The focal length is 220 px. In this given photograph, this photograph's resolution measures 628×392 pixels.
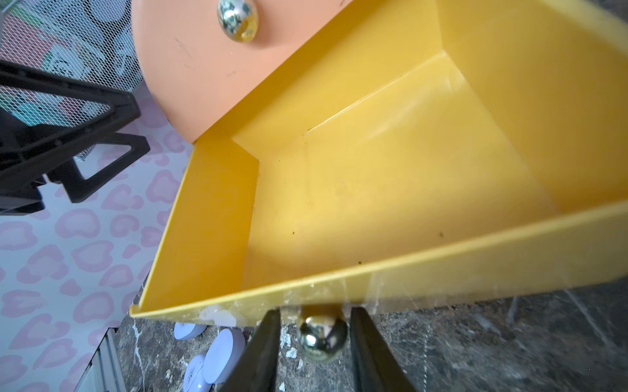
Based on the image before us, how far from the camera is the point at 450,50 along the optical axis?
6.13 inches

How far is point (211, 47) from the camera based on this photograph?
5.46 inches

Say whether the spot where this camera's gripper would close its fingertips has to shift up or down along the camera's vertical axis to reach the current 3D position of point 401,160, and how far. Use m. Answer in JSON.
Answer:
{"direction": "up", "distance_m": 0.074}

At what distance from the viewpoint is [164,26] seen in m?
0.130

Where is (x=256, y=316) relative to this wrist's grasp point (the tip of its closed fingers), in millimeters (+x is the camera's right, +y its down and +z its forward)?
(-30, 10, 23)

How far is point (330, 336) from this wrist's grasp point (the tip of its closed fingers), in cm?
0.9

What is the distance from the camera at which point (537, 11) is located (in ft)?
0.241

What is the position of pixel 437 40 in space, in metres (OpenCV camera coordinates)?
(0.094, -0.109, 0.164)

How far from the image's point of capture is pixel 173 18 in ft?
0.418

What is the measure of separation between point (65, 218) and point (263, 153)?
55.6 centimetres

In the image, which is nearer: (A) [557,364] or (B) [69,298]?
(A) [557,364]

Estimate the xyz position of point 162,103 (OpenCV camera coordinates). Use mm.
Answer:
(-112, -66, 166)

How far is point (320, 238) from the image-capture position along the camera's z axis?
0.539 feet

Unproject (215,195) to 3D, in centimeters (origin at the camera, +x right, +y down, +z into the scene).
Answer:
(-8.6, -0.1, 19.7)

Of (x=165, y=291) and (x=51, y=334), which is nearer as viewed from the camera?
(x=165, y=291)

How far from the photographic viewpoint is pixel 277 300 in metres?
0.086

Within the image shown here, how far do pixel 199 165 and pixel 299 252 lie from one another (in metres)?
0.113

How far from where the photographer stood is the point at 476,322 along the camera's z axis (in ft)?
0.554

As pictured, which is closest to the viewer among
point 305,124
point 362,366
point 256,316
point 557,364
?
point 362,366

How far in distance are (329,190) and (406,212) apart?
0.206 ft

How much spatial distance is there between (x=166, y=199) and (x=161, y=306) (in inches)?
23.05

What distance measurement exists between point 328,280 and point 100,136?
16.4 cm

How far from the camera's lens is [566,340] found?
0.461 ft

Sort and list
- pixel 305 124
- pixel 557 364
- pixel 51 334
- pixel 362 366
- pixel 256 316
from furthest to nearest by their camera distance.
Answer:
pixel 51 334, pixel 305 124, pixel 557 364, pixel 256 316, pixel 362 366

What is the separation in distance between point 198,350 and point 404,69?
0.432 m

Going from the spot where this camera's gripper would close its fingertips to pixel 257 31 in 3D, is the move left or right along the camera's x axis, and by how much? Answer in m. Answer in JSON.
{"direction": "left", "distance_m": 0.033}
